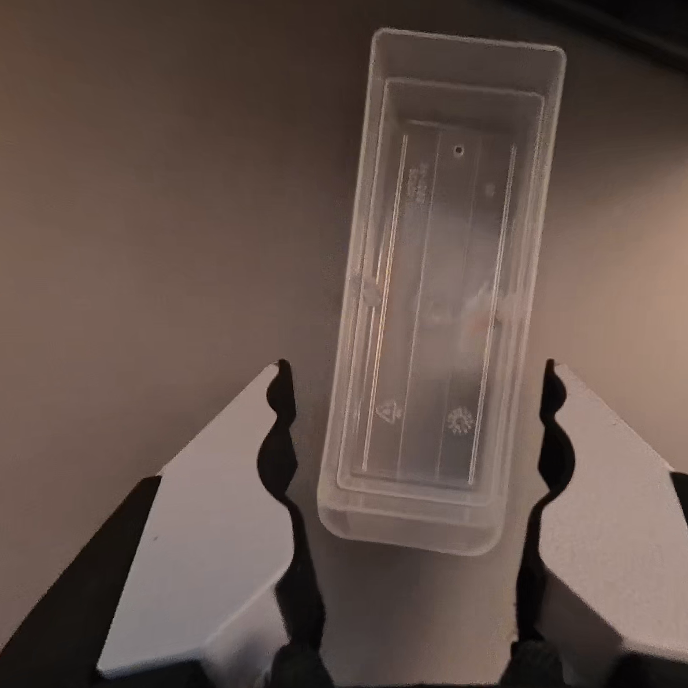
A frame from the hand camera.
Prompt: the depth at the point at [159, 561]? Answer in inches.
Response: Around 3.0 in.

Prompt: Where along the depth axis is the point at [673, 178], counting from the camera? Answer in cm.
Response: 16.1 cm from the camera.

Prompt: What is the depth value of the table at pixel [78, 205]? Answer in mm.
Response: Around 206 mm.

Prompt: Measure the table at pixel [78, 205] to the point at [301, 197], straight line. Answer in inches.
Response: Somewhere around 3.4 in.

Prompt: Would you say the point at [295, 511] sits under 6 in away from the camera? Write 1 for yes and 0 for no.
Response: 1

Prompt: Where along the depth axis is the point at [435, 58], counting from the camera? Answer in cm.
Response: It's about 17.8 cm away.

